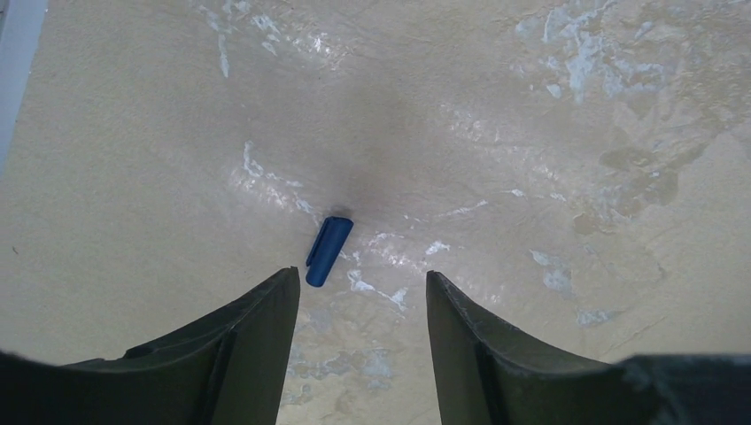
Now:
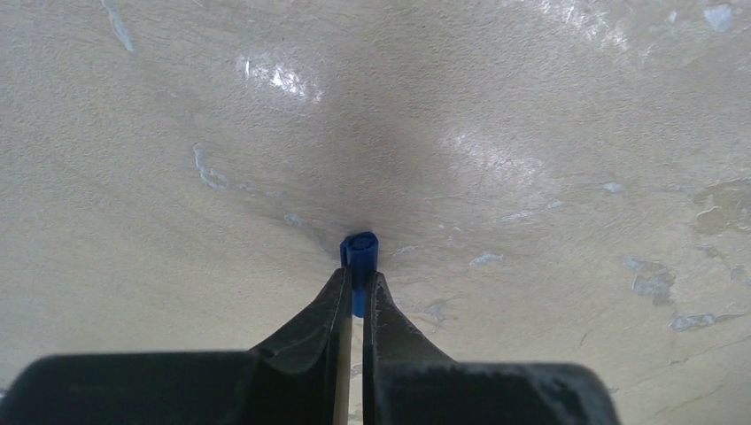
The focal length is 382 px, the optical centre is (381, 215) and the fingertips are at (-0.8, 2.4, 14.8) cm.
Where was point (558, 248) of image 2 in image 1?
[487, 240]
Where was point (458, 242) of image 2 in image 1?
[417, 231]
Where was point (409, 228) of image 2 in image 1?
[383, 217]
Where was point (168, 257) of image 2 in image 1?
[197, 233]
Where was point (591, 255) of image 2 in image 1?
[510, 248]
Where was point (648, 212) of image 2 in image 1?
[542, 214]
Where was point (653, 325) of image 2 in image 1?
[564, 320]
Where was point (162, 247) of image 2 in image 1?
[195, 224]
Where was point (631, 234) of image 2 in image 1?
[534, 231]
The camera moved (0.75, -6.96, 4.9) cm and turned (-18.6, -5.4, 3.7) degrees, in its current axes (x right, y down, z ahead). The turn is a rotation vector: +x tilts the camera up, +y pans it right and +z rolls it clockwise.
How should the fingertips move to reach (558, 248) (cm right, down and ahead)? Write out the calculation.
Match in image 1: (487, 240)
Lens distortion: small
With the camera's turn undone = (487, 240) rotated by (18.6, 5.4, -3.7) degrees = (529, 104)
Parallax in y = 104 − 248 = -144 px
Pixels from centre = 104 − 215 = -111 px
Depth = (focal length × move down − pixels from centre × move ahead) / parallax = (382 × (-6.96) − (-111) × 4.9) / (-144) = (-2658.72 − (-543.9)) / (-144) = -2114.82 / (-144) = 14.7 cm
Right of the camera = (x − centre x) × depth / focal length = (558 − 381) × 14.7 / 382 = 6.8 cm
Down from the camera = (y − centre y) × depth / focal length = (248 − 215) × 14.7 / 382 = 1.3 cm
Offset = (right, down, depth) − fingertips = (6.8, 1.3, 14.7) − (-0.8, 2.4, 14.8) = (7.6, -1.1, -0.1) cm
Between the fingers? no
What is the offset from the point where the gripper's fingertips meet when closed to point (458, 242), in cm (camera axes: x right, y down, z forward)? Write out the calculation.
Match in image 1: (417, 231)
Lens distortion: small
With the camera's turn undone = (417, 231) rotated by (18.6, 5.4, -3.7) degrees = (453, 100)
Parallax in y = 100 − 242 = -142 px
Pixels from centre = 100 − 215 = -115 px
Depth = (focal length × move down − pixels from centre × move ahead) / parallax = (382 × (-6.96) − (-115) × 4.9) / (-142) = (-2658.72 − (-563.5)) / (-142) = -2095.22 / (-142) = 14.8 cm
Right of the camera = (x − centre x) × depth / focal length = (458 − 381) × 14.8 / 382 = 3.0 cm
Down from the camera = (y − centre y) × depth / focal length = (242 − 215) × 14.8 / 382 = 1.0 cm
Offset = (right, down, depth) − fingertips = (3.0, 1.0, 14.8) − (-0.8, 2.4, 14.8) = (3.8, -1.4, 0.0) cm
Between the fingers? maybe
